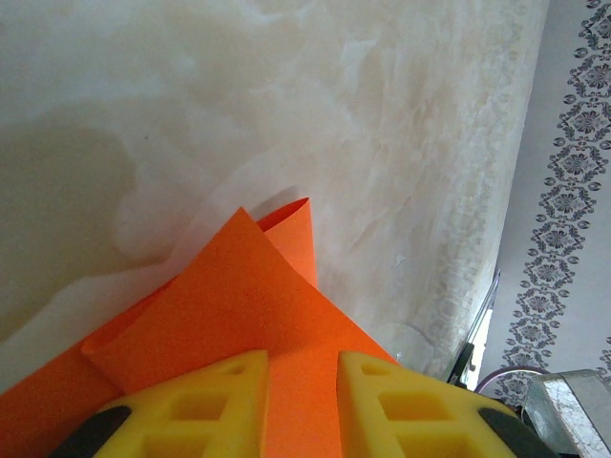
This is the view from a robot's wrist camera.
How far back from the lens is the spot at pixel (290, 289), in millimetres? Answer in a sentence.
Seen from the camera, the spot at pixel (290, 289) lies at a depth of 87 millimetres.

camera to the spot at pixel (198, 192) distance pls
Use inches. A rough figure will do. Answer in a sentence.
The camera is separated from the spot at pixel (198, 192) by 3 inches.

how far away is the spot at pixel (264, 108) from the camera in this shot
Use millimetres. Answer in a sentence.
The camera sees the spot at pixel (264, 108) at a depth of 84 millimetres.

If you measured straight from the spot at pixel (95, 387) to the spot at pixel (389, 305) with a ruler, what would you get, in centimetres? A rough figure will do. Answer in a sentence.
The Euclidean distance from the spot at pixel (95, 387) to the spot at pixel (389, 305) measures 15 centimetres.

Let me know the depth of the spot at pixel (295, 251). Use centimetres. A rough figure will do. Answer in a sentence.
The distance between the lens and the spot at pixel (295, 251) is 10 centimetres.

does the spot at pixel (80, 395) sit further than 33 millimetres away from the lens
yep

